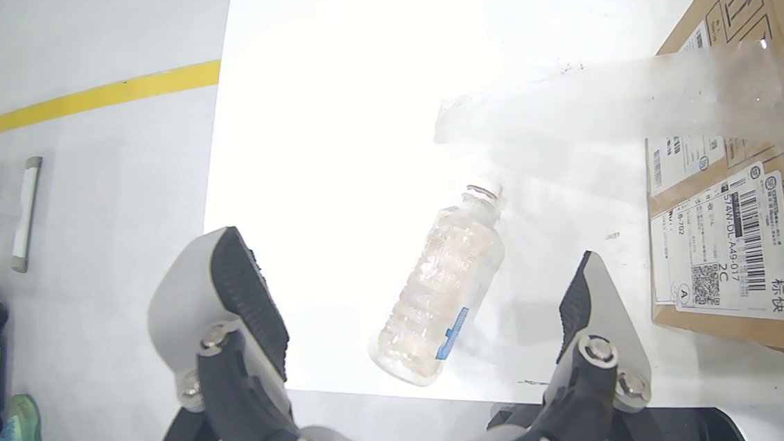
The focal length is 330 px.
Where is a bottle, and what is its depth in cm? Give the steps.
Position in the image: (443, 292)
Edges: (400, 379), (497, 182)
Size in pixels = √((497 - 400)² + (379 - 182)²) = 220 px
True size ≈ 17.3 cm
Distance = focal length · true size / size in pixels = 330 · 17.3 / 220 = 25.9 cm
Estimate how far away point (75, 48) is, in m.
1.318
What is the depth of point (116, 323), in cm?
108.3
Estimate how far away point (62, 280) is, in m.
1.153
